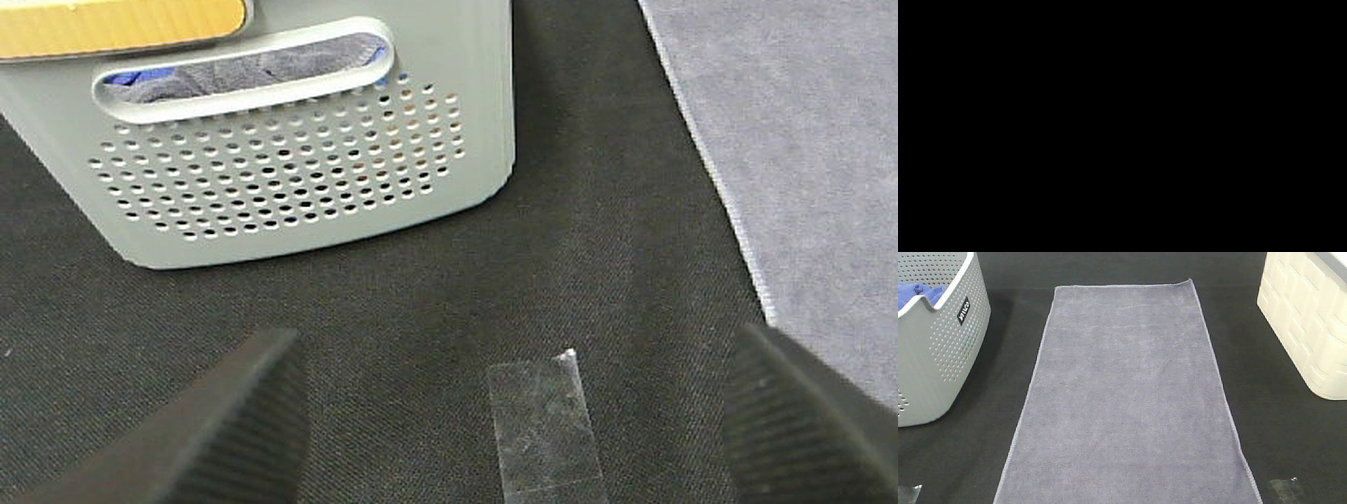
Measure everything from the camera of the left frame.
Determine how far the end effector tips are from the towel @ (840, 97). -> 43.3 cm.
